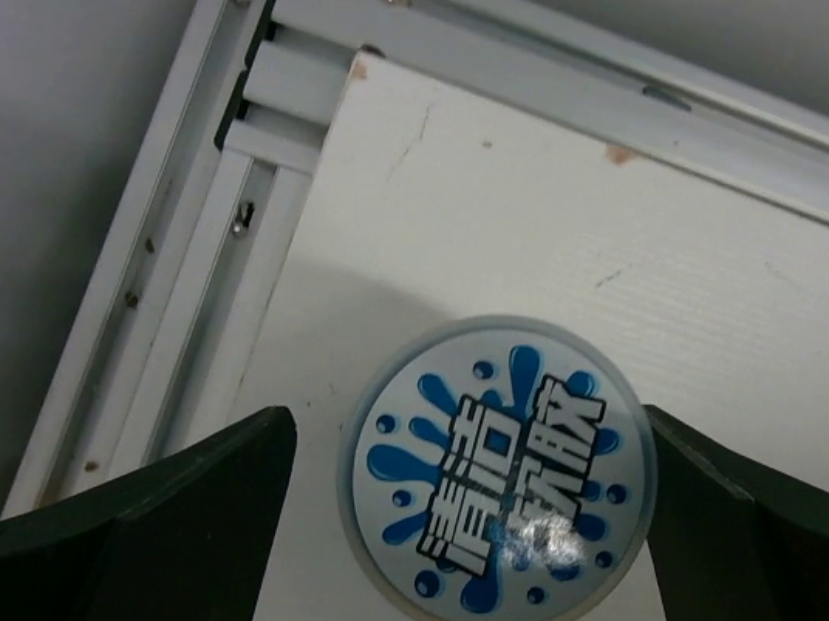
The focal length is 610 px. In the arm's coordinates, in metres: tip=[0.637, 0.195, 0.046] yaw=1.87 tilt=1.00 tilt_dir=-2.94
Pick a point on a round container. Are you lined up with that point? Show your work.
Round container: at (497, 479)
Where the gripper would land if lowered vertically: (458, 419)
Gap right in the picture: about 0.005 m
Gap up in the picture: about -0.012 m
Picture right, in the arm's axes = (cos(yaw), sin(yaw)) = (cos(1.87), sin(1.87)) = (-0.295, 0.956)
Picture up, in the arm's axes = (-sin(yaw), cos(yaw)) = (-0.956, -0.295)
Move = gap right * picture right + gap up * picture up = 0.005 * (-0.295, 0.956) + (-0.012) * (-0.956, -0.295) = (0.010, 0.008) m
New position = tip + move = (0.637, 0.195) + (0.010, 0.008) = (0.647, 0.203) m
Length of the move = sqrt(0.010^2 + 0.008^2) = 0.013 m
Lined up (within 0.02 m)? 0.013 < 0.02, so yes
